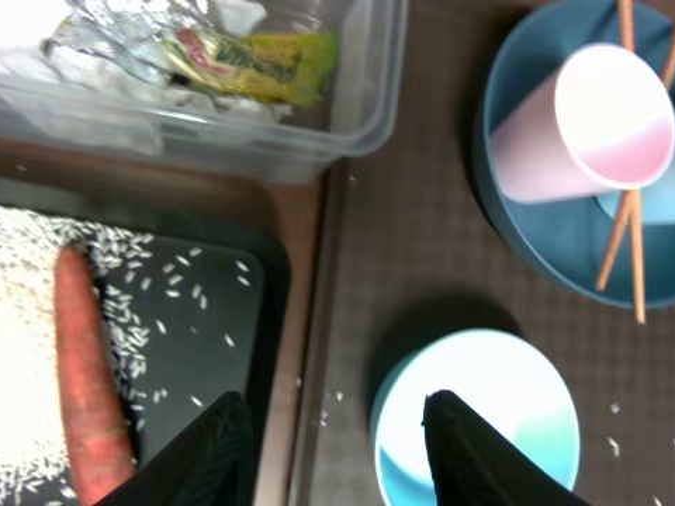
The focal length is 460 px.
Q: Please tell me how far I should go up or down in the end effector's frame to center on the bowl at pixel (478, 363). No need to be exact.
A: 11 centimeters down.
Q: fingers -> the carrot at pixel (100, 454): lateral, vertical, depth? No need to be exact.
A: 11 centimeters to the left, 11 centimeters down and 8 centimeters forward.
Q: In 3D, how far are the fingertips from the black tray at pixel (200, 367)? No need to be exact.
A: 18 centimeters.
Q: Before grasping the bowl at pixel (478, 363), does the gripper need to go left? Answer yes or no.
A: No.
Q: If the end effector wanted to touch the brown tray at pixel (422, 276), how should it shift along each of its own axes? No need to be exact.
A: 6 centimeters to the right, 7 centimeters down and 19 centimeters forward.
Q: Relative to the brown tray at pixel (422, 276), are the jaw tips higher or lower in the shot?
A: Lower.
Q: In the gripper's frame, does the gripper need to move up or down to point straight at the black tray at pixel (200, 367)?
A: Down.
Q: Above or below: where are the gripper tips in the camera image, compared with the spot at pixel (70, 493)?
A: Above.
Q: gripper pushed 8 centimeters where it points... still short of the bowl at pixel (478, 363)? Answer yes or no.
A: Yes.
